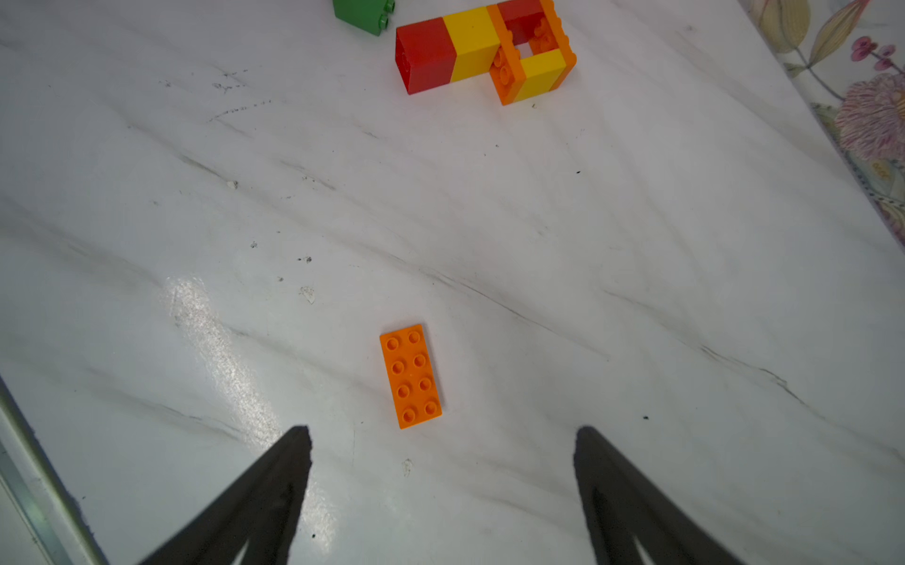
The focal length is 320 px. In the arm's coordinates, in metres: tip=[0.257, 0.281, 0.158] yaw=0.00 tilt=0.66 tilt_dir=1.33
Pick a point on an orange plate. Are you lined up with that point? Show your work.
Orange plate: at (410, 369)
Spot straight below the gripper: (409, 379)
Gap right in the picture: about 0.001 m
Gap up in the picture: about 0.006 m
Picture right, in the arm's axes = (cos(yaw), sin(yaw)) = (cos(0.00), sin(0.00)) = (1.000, 0.000)
Picture up, in the arm's axes = (-sin(yaw), cos(yaw)) = (0.000, 1.000)
Move = gap right * picture right + gap up * picture up = 0.001 * (1.000, 0.000) + 0.006 * (0.000, 1.000) = (0.001, 0.006) m
New position = tip + move = (0.257, 0.281) + (0.001, 0.006) = (0.258, 0.287) m
Distance to move = sqrt(0.001^2 + 0.006^2) = 0.006 m
Lined up (within 0.02 m)? 0.006 < 0.02, so yes
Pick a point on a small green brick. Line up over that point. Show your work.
Small green brick: at (363, 18)
Spot straight below the gripper: (409, 379)
Gap right in the picture: about -0.045 m
Gap up in the picture: about 0.264 m
Picture right, in the arm's axes = (cos(yaw), sin(yaw)) = (cos(0.00), sin(0.00)) = (1.000, 0.000)
Picture up, in the arm's axes = (-sin(yaw), cos(yaw)) = (0.000, 1.000)
Move = gap right * picture right + gap up * picture up = -0.045 * (1.000, 0.000) + 0.264 * (0.000, 1.000) = (-0.045, 0.264) m
New position = tip + move = (0.257, 0.281) + (-0.045, 0.264) = (0.212, 0.545) m
Distance to move = sqrt((-0.045)^2 + 0.264^2) = 0.268 m
Already lined up (within 0.02 m)? 0.268 >= 0.02, so no
